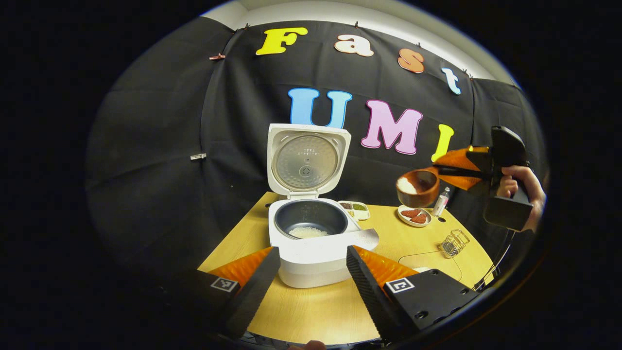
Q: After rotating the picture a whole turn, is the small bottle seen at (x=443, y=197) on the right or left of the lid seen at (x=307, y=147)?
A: right
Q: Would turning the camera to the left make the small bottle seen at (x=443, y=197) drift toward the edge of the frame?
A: yes
